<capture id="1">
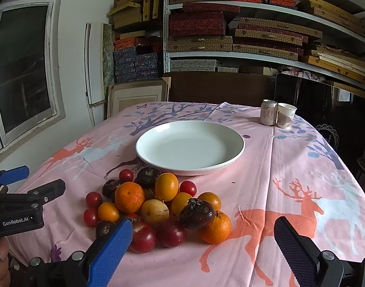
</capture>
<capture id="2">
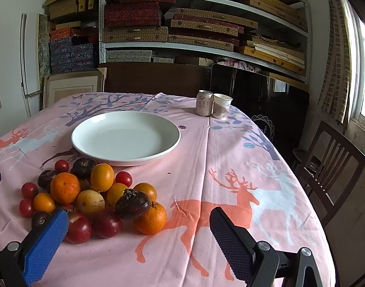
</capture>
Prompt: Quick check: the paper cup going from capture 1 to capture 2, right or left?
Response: left

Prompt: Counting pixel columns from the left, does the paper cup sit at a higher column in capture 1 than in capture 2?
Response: yes

